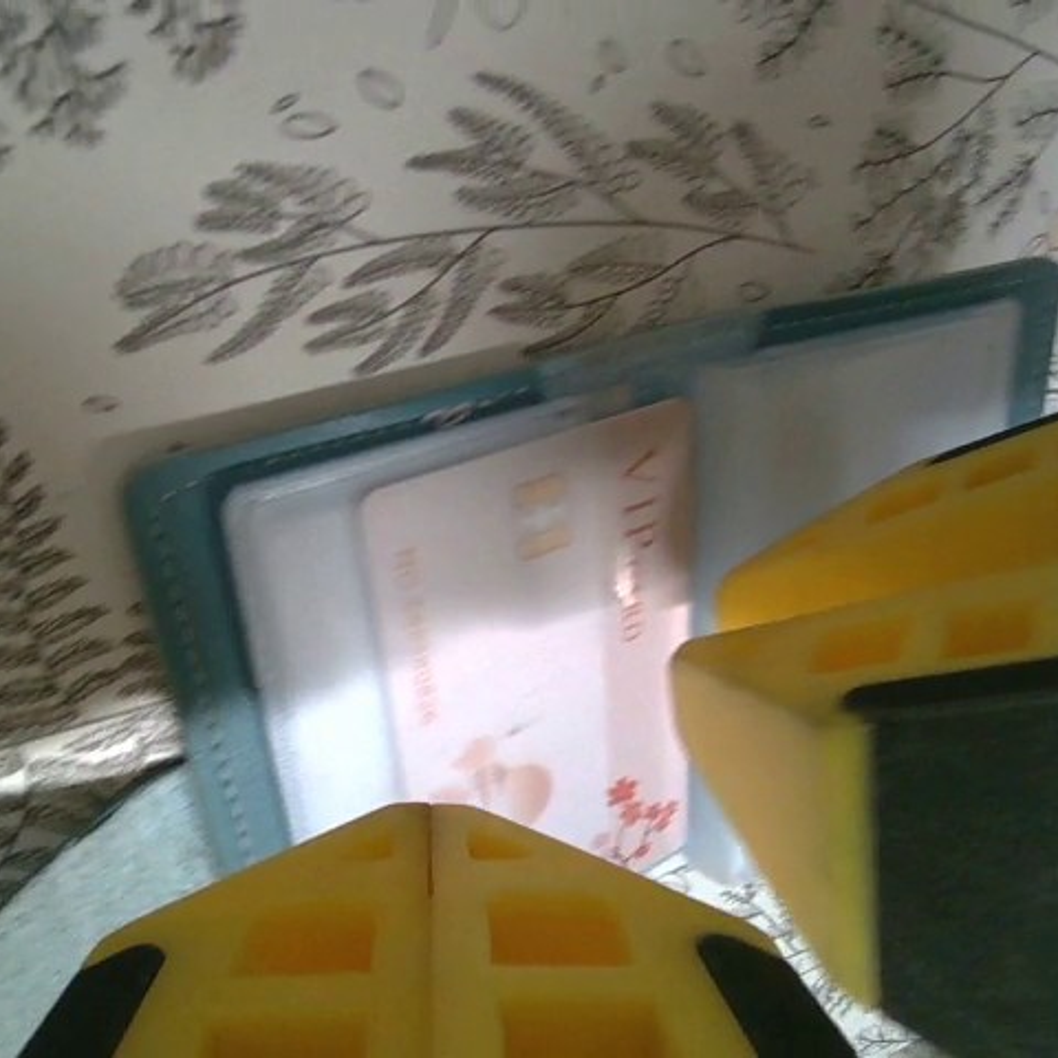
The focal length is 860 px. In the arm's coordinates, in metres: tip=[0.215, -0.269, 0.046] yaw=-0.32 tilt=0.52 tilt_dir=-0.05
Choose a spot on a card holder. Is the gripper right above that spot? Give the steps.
Card holder: at (814, 397)
Spot straight below the gripper: (333, 734)
Error right in the picture ≈ 0.071 m
Error up in the picture ≈ 0.041 m
Picture right, in the arm's axes = (cos(yaw), sin(yaw)) = (cos(-0.32), sin(-0.32)) = (0.949, -0.315)
Picture up, in the arm's axes = (-sin(yaw), cos(yaw)) = (0.315, 0.949)
Move = error right × picture right + error up × picture up = 0.071 × (0.949, -0.315) + 0.041 × (0.315, 0.949) = (0.080, 0.017) m
New position = tip + move = (0.215, -0.269) + (0.080, 0.017) = (0.295, -0.252) m
Distance to move = √(0.080² + 0.017²) = 0.082 m
Lined up (within 0.02 m)? 0.082 ≥ 0.02, so no
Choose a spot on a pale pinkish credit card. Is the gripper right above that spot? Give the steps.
Pale pinkish credit card: at (530, 563)
Spot straight below the gripper: (333, 734)
Error right in the picture ≈ 0.032 m
Error up in the picture ≈ 0.019 m
Picture right, in the arm's axes = (cos(yaw), sin(yaw)) = (cos(-0.32), sin(-0.32)) = (0.949, -0.315)
Picture up, in the arm's axes = (-sin(yaw), cos(yaw)) = (0.315, 0.949)
Move = error right × picture right + error up × picture up = 0.032 × (0.949, -0.315) + 0.019 × (0.315, 0.949) = (0.036, 0.008) m
New position = tip + move = (0.215, -0.269) + (0.036, 0.008) = (0.251, -0.261) m
Distance to move = √(0.036² + 0.008²) = 0.037 m
Lined up (within 0.02 m)? 0.037 ≥ 0.02, so no
